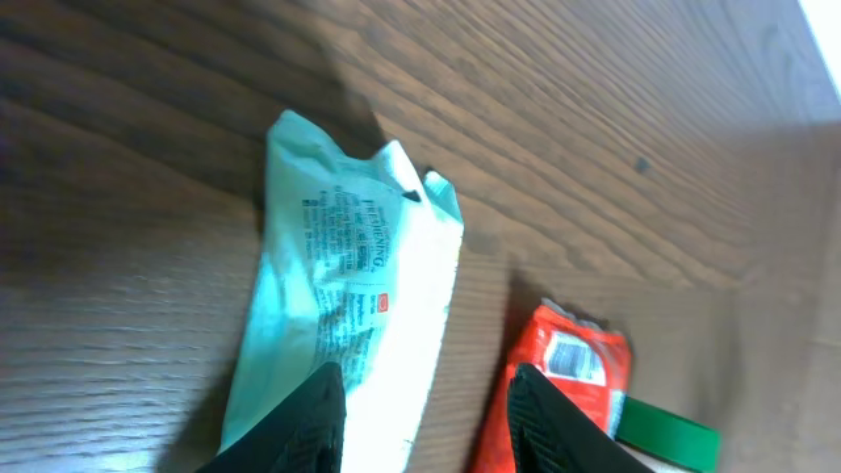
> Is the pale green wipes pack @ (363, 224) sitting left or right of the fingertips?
left
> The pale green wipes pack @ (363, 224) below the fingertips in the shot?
no
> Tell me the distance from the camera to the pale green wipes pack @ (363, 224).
roughly 11.8 cm
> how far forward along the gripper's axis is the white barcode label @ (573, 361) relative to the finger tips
roughly 9.1 cm
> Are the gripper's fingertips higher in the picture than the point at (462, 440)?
yes
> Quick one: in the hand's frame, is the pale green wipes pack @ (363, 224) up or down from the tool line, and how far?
2.4 cm up
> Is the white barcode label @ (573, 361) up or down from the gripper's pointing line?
down
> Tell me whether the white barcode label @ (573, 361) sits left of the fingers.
no
